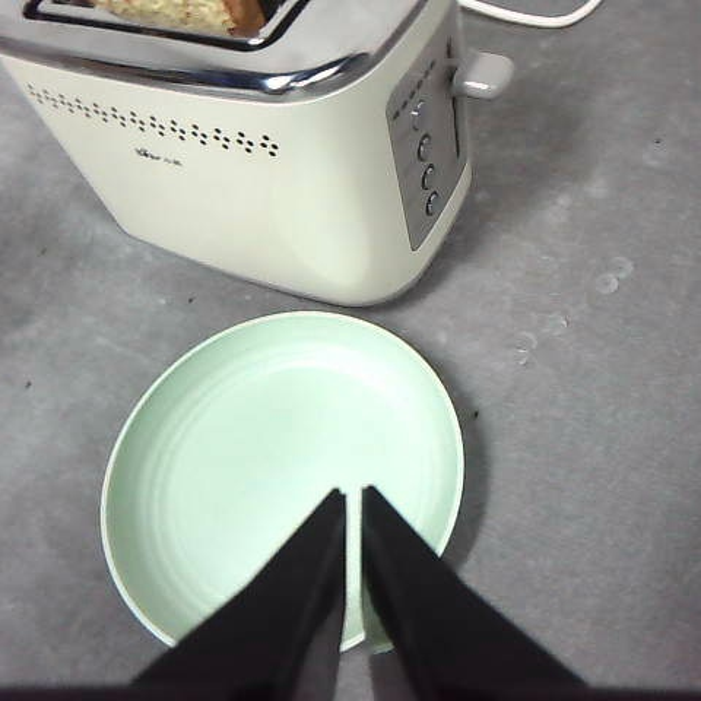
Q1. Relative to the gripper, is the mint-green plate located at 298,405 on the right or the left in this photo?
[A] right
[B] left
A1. B

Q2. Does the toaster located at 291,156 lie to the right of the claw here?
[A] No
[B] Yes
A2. A

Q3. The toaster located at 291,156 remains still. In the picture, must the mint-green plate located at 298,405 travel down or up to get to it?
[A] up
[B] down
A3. A

